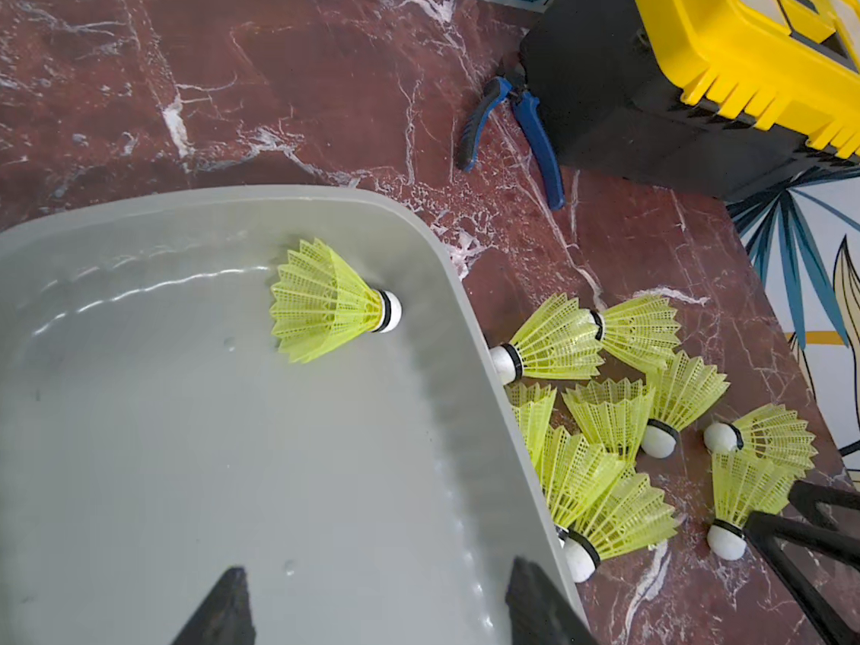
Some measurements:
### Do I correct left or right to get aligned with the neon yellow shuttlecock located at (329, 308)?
left

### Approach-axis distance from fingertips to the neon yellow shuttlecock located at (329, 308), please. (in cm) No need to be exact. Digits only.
19

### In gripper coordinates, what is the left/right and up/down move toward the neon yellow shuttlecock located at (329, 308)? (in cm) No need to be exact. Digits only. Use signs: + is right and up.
(-3, -5)

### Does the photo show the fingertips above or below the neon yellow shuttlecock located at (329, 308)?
below

